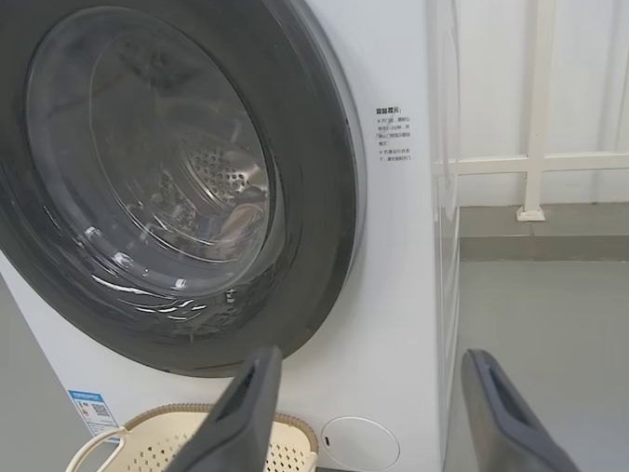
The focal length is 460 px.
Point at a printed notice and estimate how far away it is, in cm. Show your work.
Position in the image: (392, 120)
Edges: (393, 106), (395, 161)
Size in pixels = √((395 − 393)² + (161 − 106)²) = 55 px
Physical size ≈ 4.6 cm
Distance = focal length × physical size / size in pixels = 460 × 4.6 / 55 = 38.5 cm
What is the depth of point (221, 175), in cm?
51.5
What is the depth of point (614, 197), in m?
1.26
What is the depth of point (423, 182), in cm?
41.5
